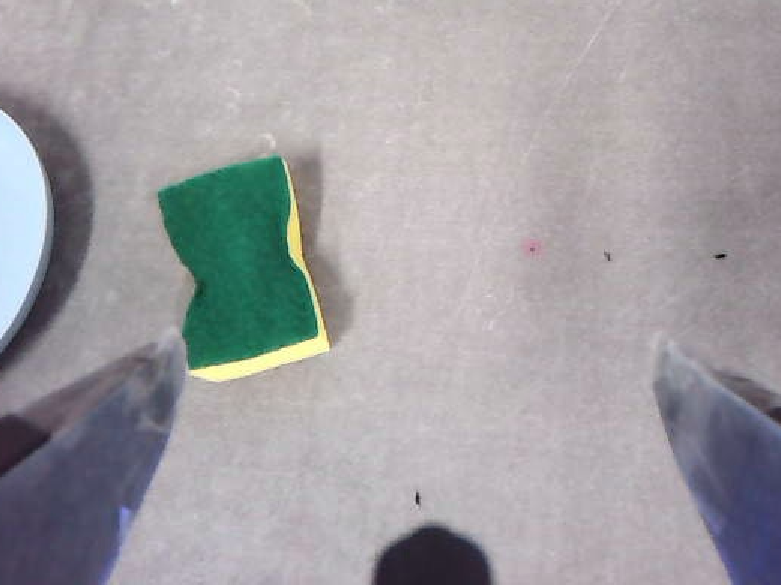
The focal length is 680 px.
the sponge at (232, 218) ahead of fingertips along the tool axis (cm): 20.1
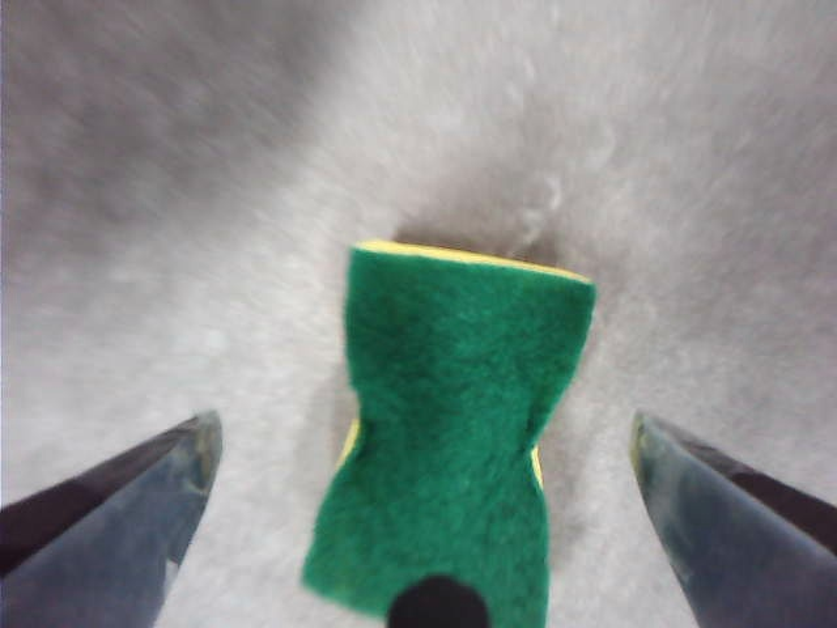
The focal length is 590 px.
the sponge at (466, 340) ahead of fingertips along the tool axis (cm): 2.7
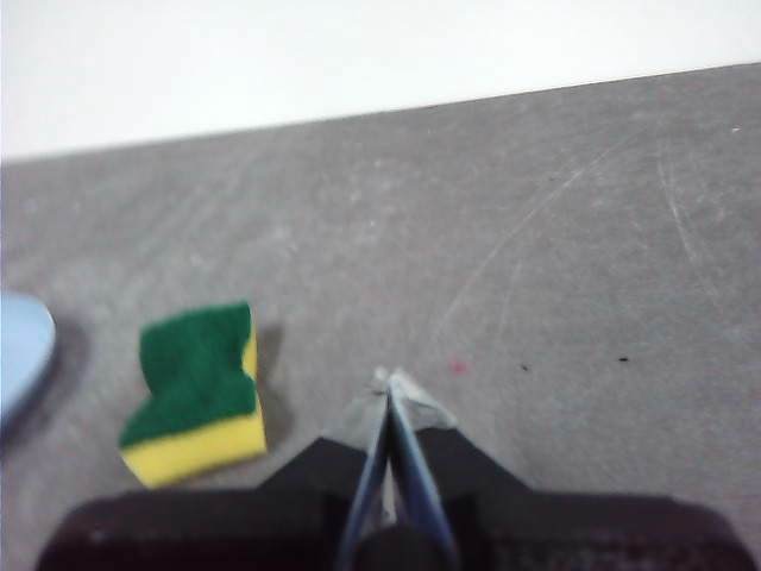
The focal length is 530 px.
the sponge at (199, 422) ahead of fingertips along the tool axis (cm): 10.3
